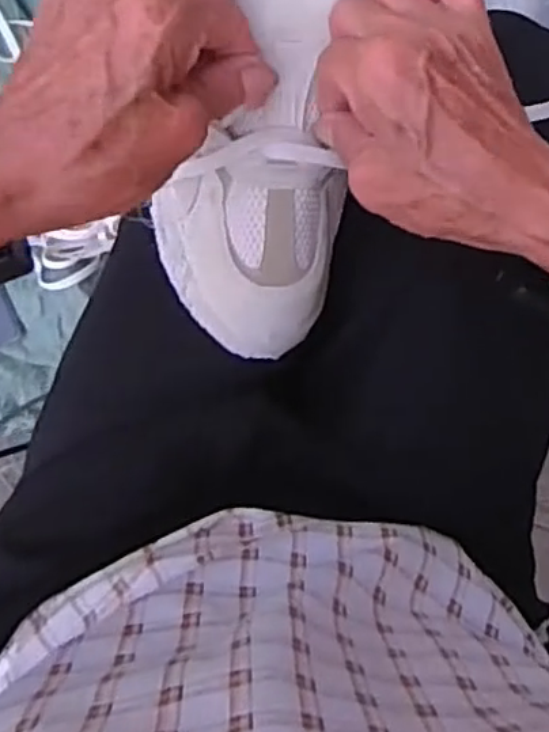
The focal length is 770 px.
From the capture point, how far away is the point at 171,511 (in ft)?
1.46

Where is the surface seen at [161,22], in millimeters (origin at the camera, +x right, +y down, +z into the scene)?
(-40, -122, 264)

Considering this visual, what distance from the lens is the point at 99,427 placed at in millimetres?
465

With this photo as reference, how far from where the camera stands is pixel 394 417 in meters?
0.44

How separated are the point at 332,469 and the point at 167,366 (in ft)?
0.35

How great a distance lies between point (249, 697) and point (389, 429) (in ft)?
0.64

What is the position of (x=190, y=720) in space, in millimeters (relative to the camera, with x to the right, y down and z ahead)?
(-23, 106, 271)

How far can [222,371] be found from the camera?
0.44 meters

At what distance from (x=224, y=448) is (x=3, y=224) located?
205 mm

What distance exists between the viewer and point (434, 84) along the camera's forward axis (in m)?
0.28

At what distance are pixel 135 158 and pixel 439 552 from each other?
242 mm

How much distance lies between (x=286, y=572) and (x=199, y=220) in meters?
0.17

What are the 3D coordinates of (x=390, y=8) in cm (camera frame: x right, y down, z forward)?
(5.0, -15.6, 31.3)

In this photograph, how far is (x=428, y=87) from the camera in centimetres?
27.9

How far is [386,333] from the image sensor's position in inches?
17.11

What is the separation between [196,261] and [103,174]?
0.427ft

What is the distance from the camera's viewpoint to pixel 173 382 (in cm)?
45.1

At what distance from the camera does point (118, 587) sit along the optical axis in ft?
1.37
